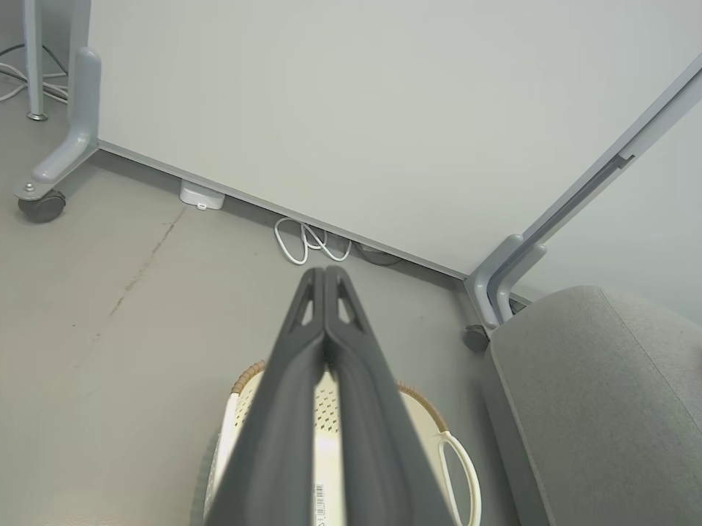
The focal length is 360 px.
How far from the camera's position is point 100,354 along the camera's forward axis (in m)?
0.488

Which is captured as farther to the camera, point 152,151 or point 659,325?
point 152,151

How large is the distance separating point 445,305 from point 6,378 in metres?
0.883

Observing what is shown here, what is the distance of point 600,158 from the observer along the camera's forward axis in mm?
745

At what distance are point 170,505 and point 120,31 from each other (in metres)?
0.712

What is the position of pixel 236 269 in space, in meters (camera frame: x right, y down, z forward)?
(-0.231, 0.012, 0.714)

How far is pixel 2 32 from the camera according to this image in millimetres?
842

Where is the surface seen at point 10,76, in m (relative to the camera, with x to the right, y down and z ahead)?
(-0.843, -0.464, 0.794)

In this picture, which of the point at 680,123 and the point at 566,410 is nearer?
the point at 566,410

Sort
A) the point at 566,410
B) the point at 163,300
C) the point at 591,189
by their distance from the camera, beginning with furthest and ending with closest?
the point at 591,189
the point at 163,300
the point at 566,410

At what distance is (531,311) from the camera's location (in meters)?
0.680

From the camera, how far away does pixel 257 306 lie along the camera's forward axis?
2.222ft

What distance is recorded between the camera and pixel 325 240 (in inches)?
35.55

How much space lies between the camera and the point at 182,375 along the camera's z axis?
525 mm

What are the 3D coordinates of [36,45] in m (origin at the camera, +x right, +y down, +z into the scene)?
(-0.641, -0.445, 0.657)

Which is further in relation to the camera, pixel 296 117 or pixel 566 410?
pixel 296 117

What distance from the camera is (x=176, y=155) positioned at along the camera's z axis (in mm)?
703

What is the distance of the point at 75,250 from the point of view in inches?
22.70

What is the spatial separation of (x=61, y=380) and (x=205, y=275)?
0.910 ft

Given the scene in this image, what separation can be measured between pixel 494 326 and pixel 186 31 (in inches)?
34.51

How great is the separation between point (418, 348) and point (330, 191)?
0.398 metres

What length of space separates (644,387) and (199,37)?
83.9 cm

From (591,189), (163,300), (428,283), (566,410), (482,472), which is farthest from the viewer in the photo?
(428,283)
